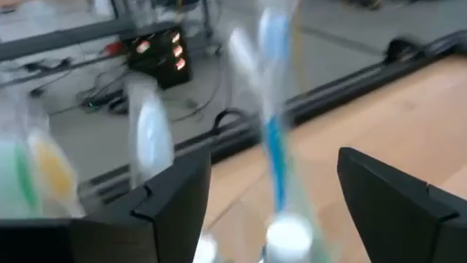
Q1. Tool frame: the small blue white-capped tube seen at (289, 234)'s up/down offset from the tool axis? Give it in cm.
A1. down: 4.9 cm

Q2. Determine the left-right offset of the small blue white-capped tube seen at (289, 234) from the fingertips. Give it in cm.
A2. right: 1.0 cm

Q3. Along the direction of approach, how far does the small blue white-capped tube seen at (289, 234) lie ahead of the tips? Give it in cm.
A3. 1.2 cm

